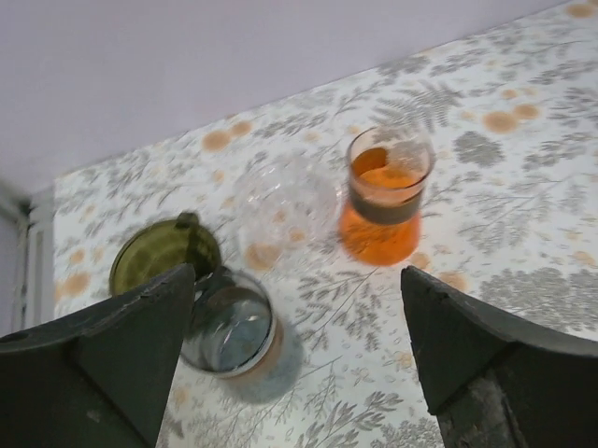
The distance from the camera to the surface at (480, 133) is 0.473 metres.
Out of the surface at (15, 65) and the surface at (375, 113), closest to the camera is the surface at (15, 65).
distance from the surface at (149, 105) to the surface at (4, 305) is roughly 0.311 metres
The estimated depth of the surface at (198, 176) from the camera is 0.490 metres.
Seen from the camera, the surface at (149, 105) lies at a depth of 0.487 metres.
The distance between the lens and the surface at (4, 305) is 0.443 metres.
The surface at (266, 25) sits 0.456 metres from the camera.
